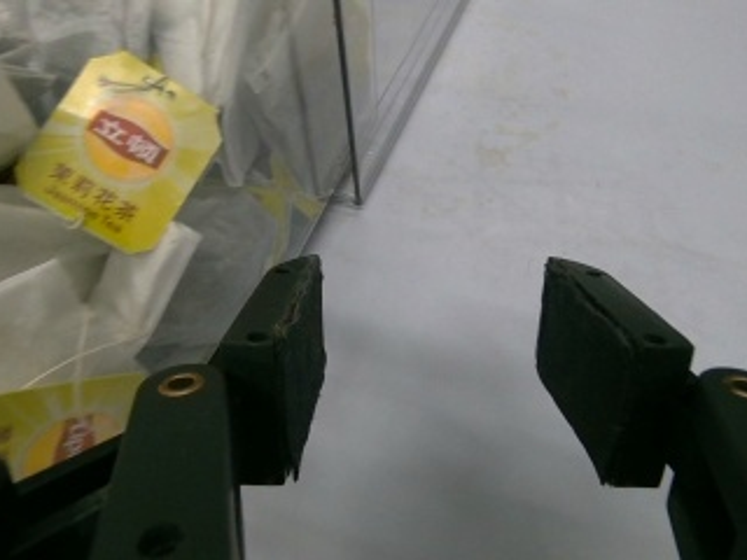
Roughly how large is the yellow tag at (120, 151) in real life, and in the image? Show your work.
Physical size ≈ 3.2 cm
Endpoints: (75, 222), (167, 79)
Size in pixels = sqrt((167 - 75)^2 + (222 - 79)^2) = 170 px
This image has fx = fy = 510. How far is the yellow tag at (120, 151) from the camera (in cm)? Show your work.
Depth = focal length * physical size / size in pixels = 510 * 3.2 / 170 = 9.6 cm
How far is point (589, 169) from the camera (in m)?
0.181
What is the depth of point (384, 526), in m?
0.117
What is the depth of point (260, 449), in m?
0.071
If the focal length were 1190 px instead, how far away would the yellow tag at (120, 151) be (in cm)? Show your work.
Depth = focal length * physical size / size in pixels = 1190 * 3.2 / 170 = 22.4 cm
